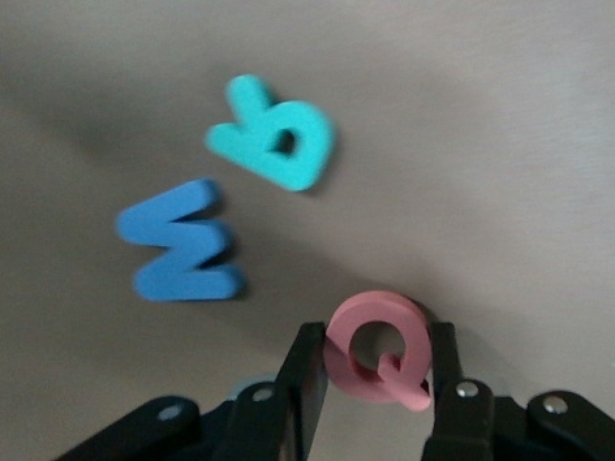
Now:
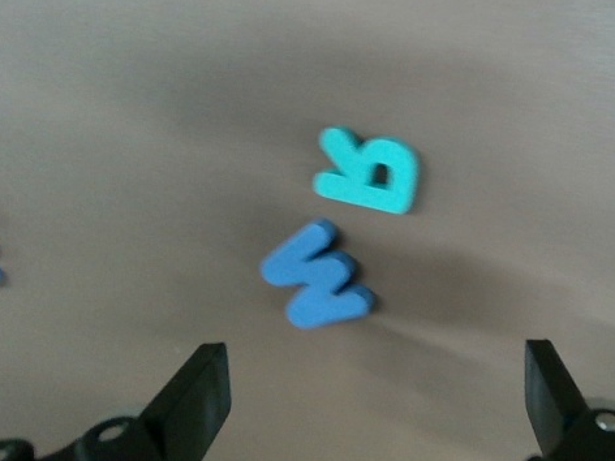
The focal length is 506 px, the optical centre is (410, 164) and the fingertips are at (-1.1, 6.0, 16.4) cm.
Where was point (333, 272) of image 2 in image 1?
[202, 242]
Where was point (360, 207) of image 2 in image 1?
[253, 174]
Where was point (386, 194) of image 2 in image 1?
[287, 166]
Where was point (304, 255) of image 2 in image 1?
[172, 215]
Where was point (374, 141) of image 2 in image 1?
[291, 103]
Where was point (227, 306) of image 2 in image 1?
[61, 256]
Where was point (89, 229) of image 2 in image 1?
out of view
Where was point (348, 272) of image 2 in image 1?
[220, 246]
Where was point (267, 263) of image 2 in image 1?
[126, 215]
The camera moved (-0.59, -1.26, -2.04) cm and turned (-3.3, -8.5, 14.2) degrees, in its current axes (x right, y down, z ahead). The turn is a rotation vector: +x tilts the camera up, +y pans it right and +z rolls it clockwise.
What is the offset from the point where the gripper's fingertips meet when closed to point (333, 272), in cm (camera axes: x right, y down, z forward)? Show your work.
In image 1: (202, 242)
Lens distortion: small
Corrected for the turn = (202, 242) rotated by (3.3, 8.5, -14.2) degrees = (306, 247)
Parallax in x = 306 - 333 = -27 px
Pixels from centre = 306 - 410 = -104 px
Depth = (focal length * move right - pixels from centre * move ahead) / parallax = (506 * (-0.59) - (-104) * (-2.04)) / (-27) = (-298.54 - 212.16) / (-27) = -510.7 / (-27) = 18.9 cm
Right of the camera = (x - centre x) * depth / focal length = (333 - 410) * 18.9 / 506 = -2.9 cm
Down from the camera = (y - centre y) * depth / focal length = (272 - 164) * 18.9 / 506 = 4.0 cm
From the fingertips = (right, down, depth) - fingertips = (-2.9, 4.0, 18.9) - (-1.1, 6.0, 16.4) = (-1.8, -2.0, 2.5) cm
Is that point where the fingertips would close? no
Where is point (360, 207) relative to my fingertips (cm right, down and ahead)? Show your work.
In image 1: (253, 174)
Lens distortion: small
Corrected for the turn = (253, 174) rotated by (3.3, 8.5, -14.2) degrees = (335, 173)
Parallax in y = 173 - 207 = -34 px
Pixels from centre = 173 - 164 = 9 px
Depth = (focal length * move down - pixels from centre * move ahead) / parallax = (506 * (-1.26) - 9 * (-2.04)) / (-34) = (-637.56 - (-18.36)) / (-34) = -619.2 / (-34) = 18.2 cm
Right of the camera = (x - centre x) * depth / focal length = (360 - 410) * 18.2 / 506 = -1.8 cm
Down from the camera = (y - centre y) * depth / focal length = (207 - 164) * 18.2 / 506 = 1.5 cm
From the fingertips = (right, down, depth) - fingertips = (-1.8, 1.5, 18.2) - (-1.1, 6.0, 16.4) = (-0.7, -4.5, 1.8) cm
Is that point where the fingertips would close? no
